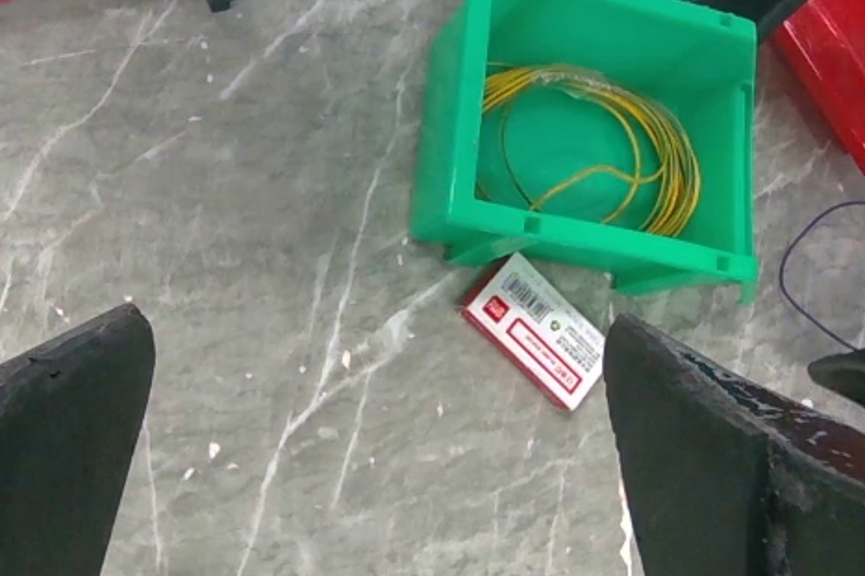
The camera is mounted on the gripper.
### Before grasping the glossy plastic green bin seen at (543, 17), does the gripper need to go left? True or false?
false

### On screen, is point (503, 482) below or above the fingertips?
below

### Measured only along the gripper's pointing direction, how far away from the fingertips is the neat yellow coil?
about 22.8 centimeters

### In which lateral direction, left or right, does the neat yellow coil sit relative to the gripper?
right

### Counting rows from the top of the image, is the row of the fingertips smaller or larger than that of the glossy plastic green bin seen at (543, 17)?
larger

